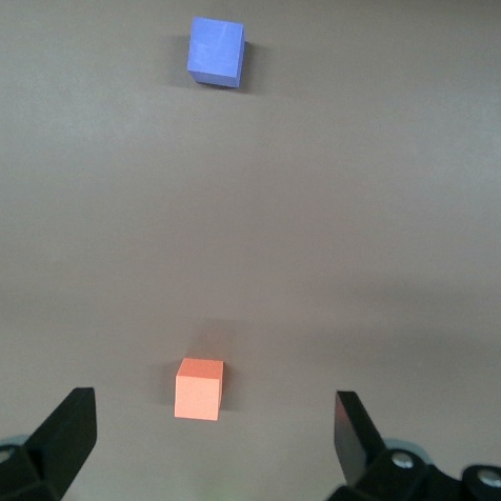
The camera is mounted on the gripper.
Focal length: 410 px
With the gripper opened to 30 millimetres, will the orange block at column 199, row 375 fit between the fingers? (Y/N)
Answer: N
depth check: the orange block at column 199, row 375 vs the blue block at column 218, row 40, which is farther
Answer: the orange block
